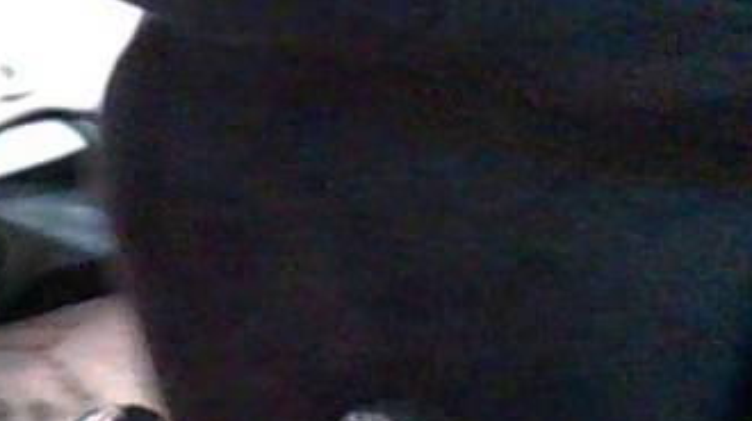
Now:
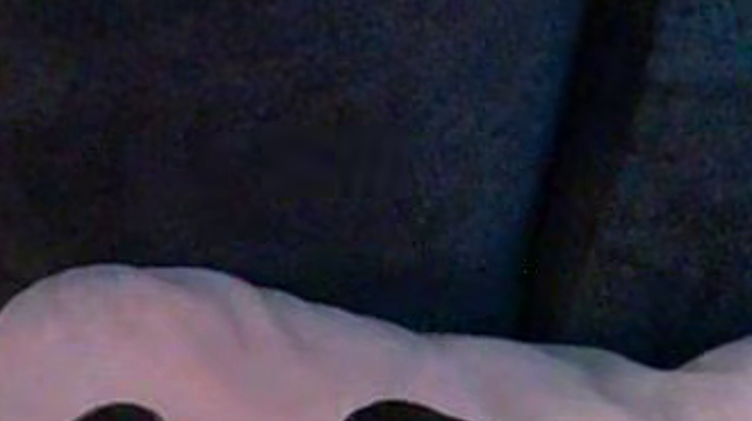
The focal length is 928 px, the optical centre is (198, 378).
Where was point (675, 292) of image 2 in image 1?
out of view
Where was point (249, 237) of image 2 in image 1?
out of view
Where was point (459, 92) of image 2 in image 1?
[665, 372]
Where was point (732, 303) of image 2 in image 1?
out of view
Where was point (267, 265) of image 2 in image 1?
out of view
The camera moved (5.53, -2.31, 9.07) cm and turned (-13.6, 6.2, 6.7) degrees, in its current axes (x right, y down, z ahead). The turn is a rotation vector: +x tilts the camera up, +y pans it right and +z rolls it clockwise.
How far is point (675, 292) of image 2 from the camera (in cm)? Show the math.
Same point in image 1: out of view, so can't triangulate
Depth by eye ≈ 26.5 cm
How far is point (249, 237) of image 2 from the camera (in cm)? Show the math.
Same point in image 1: out of view, so can't triangulate
Depth by eye ≈ 28.0 cm
